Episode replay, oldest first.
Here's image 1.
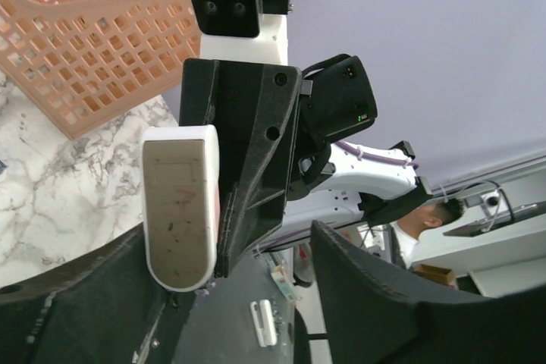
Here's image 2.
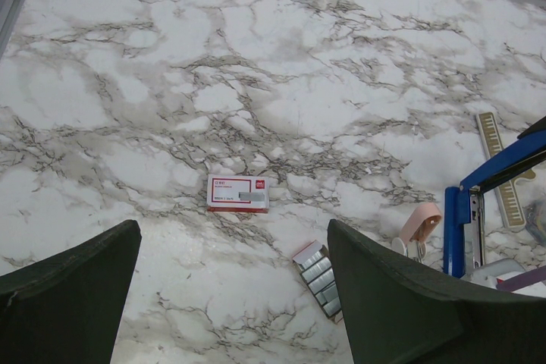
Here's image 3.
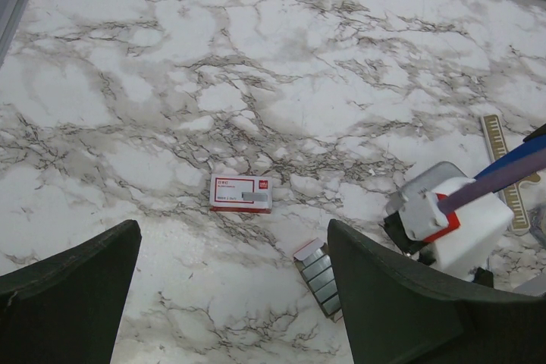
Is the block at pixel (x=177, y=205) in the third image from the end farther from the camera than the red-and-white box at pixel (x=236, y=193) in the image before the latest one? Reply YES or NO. NO
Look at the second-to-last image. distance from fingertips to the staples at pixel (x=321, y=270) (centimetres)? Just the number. 24
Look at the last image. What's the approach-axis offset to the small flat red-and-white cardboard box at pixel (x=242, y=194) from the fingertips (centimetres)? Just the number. 14
